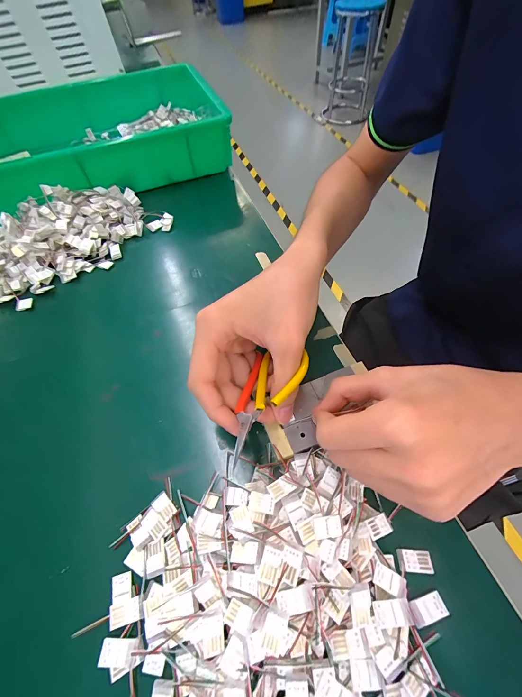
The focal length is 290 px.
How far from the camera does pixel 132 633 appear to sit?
6.76 inches

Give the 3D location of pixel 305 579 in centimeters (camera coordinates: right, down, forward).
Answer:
(2.5, 13.1, 16.5)

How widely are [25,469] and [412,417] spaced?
486 millimetres

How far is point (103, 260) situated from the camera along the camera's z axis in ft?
1.166

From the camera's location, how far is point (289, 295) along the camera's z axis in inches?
8.03

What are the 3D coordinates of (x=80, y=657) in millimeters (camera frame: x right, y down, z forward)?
(-209, 357, 335)

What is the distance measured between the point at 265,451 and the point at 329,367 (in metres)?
0.090

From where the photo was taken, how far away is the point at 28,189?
1.258ft

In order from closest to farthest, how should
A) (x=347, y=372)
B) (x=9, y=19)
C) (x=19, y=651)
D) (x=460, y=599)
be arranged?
(x=460, y=599)
(x=347, y=372)
(x=19, y=651)
(x=9, y=19)

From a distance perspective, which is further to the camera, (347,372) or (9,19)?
(9,19)

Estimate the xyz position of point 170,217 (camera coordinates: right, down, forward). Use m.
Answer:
(-0.123, -0.178, 0.394)

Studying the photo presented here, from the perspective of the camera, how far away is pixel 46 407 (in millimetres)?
393

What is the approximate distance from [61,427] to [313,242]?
1.370 feet

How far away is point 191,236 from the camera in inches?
15.37

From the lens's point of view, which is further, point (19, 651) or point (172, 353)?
point (19, 651)

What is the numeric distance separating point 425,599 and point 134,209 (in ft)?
1.631

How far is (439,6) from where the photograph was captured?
22.2 centimetres

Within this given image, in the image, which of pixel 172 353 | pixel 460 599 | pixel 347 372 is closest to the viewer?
pixel 460 599

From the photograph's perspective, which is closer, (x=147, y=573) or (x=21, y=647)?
(x=147, y=573)

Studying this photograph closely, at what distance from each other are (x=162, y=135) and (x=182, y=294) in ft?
0.740

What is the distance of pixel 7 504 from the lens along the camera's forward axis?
384 millimetres

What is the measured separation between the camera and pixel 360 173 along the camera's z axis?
1.128ft

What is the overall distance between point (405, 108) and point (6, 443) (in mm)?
600
